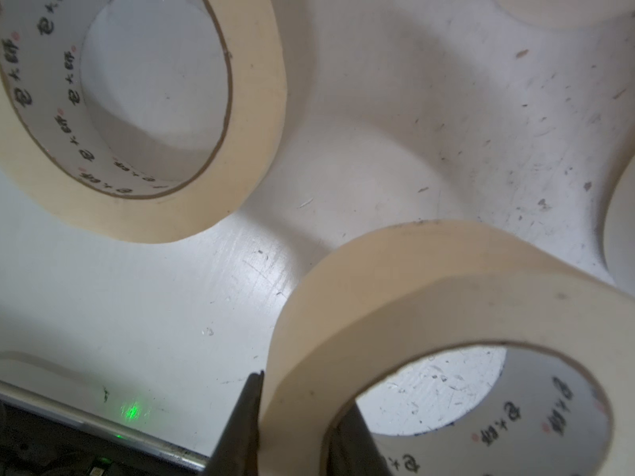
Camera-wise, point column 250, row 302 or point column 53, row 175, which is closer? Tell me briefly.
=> Point column 53, row 175, it seems.
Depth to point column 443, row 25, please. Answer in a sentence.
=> Point column 443, row 25 sits about 12.4 centimetres away.
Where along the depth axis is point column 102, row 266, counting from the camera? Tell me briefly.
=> Maybe 14.4 centimetres.
